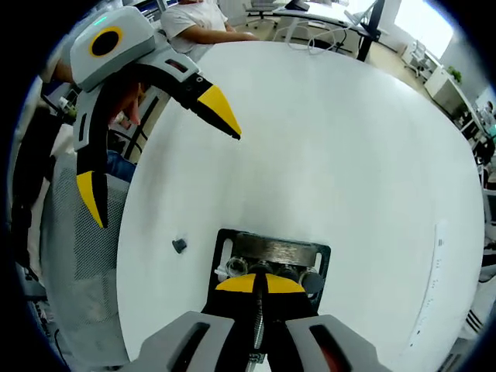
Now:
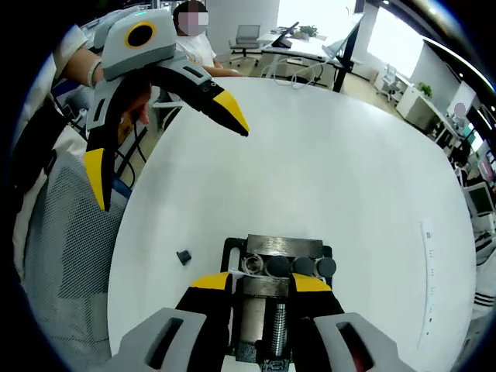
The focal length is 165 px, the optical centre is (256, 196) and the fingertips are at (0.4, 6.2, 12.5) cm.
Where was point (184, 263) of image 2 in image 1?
[179, 252]
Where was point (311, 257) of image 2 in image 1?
[301, 266]
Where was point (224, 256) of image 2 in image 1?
[217, 247]
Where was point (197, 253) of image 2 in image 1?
[192, 241]
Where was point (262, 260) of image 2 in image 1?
[247, 264]
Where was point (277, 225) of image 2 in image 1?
[276, 220]
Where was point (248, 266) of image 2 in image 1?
[232, 269]
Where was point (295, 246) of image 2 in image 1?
[286, 252]
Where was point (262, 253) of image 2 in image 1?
[249, 256]
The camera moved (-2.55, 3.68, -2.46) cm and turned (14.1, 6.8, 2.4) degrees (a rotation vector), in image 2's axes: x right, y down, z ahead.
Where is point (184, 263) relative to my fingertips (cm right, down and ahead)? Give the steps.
Match in image 1: (179, 252)
Lens distortion: noticeable, but triangulation still works here
With the camera's turn undone = (179, 252) rotated by (-14.1, -6.8, -2.4) degrees = (145, 313)
Disparity in y = 313 − 263 = 50 px
Pixels from centre = 313 − 196 = 117 px
Depth = (focal length × move down − pixels from centre × move ahead) / disparity = (165 × 3.68 − 117 × (-2.46)) / 50 = (607.2 − (-287.82)) / 50 = 895.02 / 50 = 17.9 cm
Right of the camera ≈ -9.0 cm
Down from the camera ≈ 8.4 cm
From the fingertips = (right, down, depth) − fingertips = (-9.0, 8.4, 17.9) − (0.4, 6.2, 12.5) = (-9.4, 2.2, 5.4) cm
Between the fingers? no
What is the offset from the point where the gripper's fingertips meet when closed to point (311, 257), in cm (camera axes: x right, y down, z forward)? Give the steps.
Match in image 1: (301, 266)
Lens distortion: small
With the camera's turn undone = (301, 266) rotated by (-14.1, -6.8, -2.4) degrees = (290, 316)
Disparity in y = 316 − 257 = 59 px
Pixels from centre = 316 − 196 = 120 px
Depth = (focal length × move down − pixels from centre × move ahead) / disparity = (165 × 3.68 − 120 × (-2.46)) / 59 = (607.2 − (-295.2)) / 59 = 902.4 / 59 = 15.3 cm
Right of the camera ≈ 5.6 cm
Down from the camera ≈ 6.2 cm
From the fingertips = (right, down, depth) − fingertips = (5.6, 6.2, 15.3) − (0.4, 6.2, 12.5) = (5.2, 0.0, 2.8) cm
Between the fingers? no
